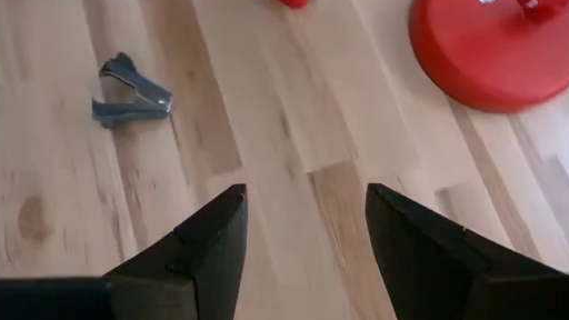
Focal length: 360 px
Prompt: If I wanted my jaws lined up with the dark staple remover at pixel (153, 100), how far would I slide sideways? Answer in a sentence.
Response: The side-to-side move that centers the gripper on the dark staple remover at pixel (153, 100) is 10.3 cm left.

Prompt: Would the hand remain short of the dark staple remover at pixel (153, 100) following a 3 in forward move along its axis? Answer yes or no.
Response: yes

